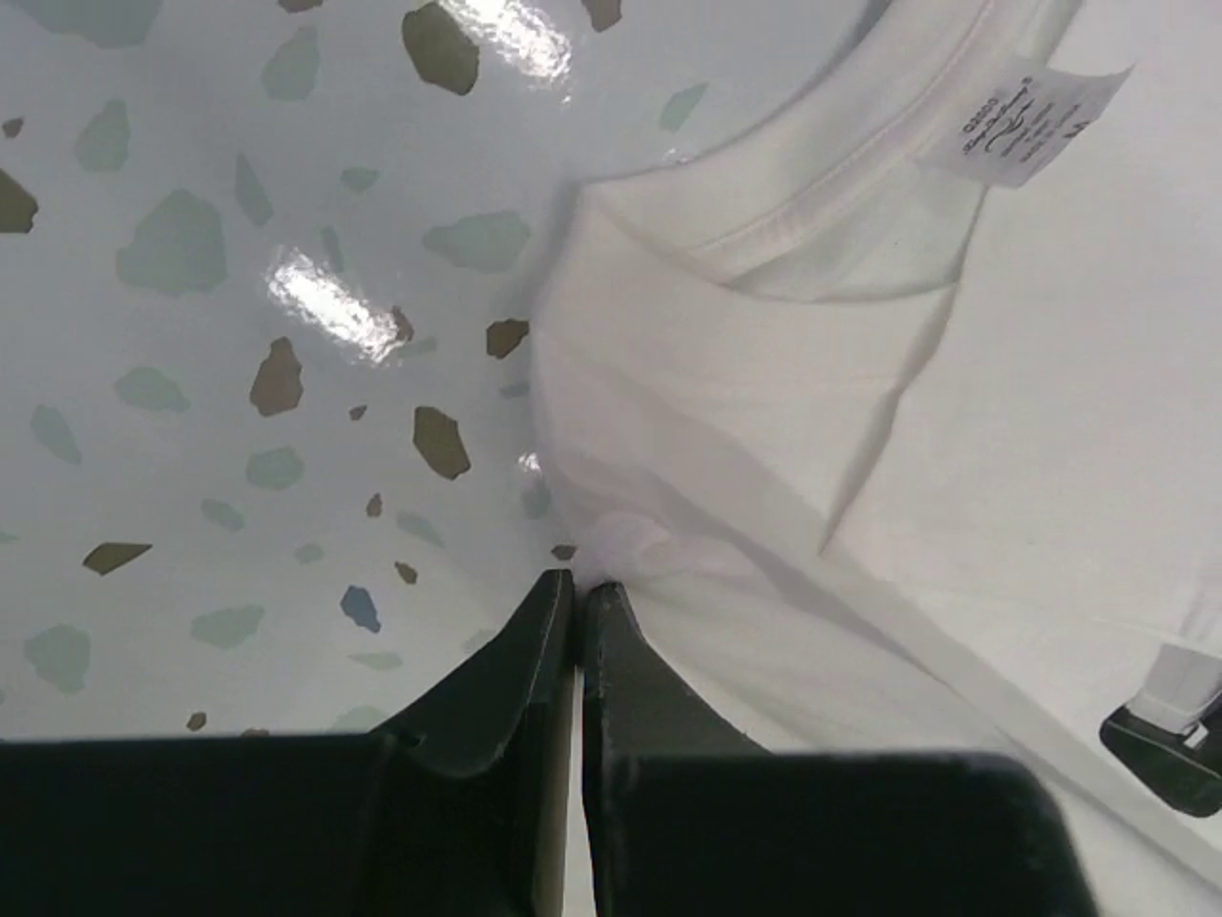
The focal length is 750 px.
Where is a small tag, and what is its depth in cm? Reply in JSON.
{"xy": [1037, 109], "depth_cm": 17.6}
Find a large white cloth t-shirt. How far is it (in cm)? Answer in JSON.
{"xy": [881, 428], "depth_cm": 20.4}
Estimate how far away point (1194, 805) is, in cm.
26.5
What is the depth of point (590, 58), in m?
0.165
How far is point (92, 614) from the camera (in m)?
0.203
